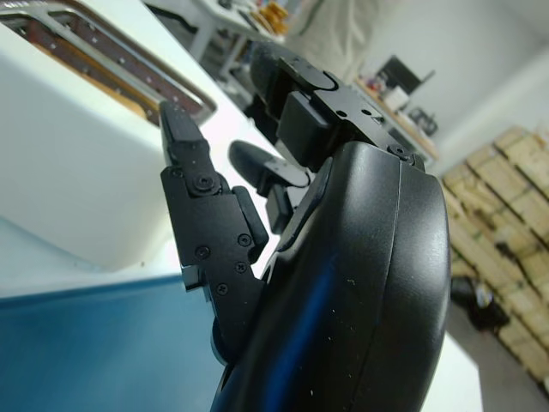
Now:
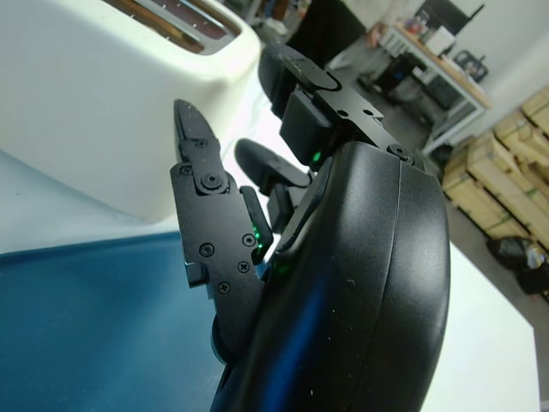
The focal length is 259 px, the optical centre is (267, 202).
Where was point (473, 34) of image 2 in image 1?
[425, 95]
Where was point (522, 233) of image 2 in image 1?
[471, 272]
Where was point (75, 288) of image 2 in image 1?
[29, 342]
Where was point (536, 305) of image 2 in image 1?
[486, 342]
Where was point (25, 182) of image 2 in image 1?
out of view
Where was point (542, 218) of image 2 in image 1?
[488, 260]
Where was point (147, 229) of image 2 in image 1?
[110, 278]
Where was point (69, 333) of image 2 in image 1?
[20, 389]
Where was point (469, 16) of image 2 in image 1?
[422, 80]
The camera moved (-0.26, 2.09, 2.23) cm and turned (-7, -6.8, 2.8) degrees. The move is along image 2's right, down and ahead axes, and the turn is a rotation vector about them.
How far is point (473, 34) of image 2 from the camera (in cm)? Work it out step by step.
In image 1: (425, 95)
Lens distortion: too large to triangulate
Depth ≈ 331.1 cm
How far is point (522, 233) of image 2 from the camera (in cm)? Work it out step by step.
In image 1: (471, 272)
Lens distortion: too large to triangulate
Depth ≈ 263.3 cm
